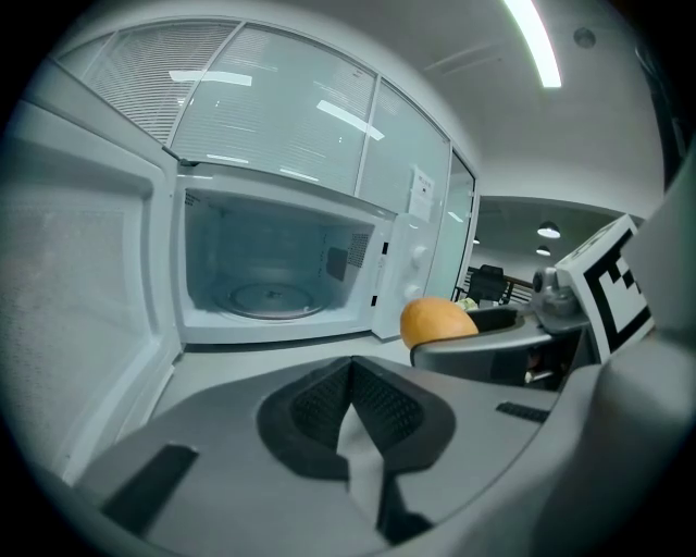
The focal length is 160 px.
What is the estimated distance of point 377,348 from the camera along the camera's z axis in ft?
0.966

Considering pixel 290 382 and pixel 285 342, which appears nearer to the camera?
pixel 290 382

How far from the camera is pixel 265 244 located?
16.92 inches

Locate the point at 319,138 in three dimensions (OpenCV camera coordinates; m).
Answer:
(-0.171, -0.790, 0.758)

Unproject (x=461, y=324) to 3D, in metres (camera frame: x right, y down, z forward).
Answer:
(0.092, 0.038, 0.116)

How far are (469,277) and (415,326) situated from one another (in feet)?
8.858

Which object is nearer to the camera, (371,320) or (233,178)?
(233,178)

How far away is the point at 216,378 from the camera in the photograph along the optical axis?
0.496 feet

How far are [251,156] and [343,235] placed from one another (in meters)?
0.726

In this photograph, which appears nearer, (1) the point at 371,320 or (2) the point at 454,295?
(1) the point at 371,320

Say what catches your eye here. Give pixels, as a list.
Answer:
- bare glass plate [269,297]

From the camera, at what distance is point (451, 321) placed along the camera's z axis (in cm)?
11.8

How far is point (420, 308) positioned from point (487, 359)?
76 mm

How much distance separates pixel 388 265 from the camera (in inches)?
11.71

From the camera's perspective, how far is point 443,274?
1.883 meters

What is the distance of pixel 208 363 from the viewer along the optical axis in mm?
167

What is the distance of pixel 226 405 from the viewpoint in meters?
0.041

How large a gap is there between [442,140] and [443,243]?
3.718ft
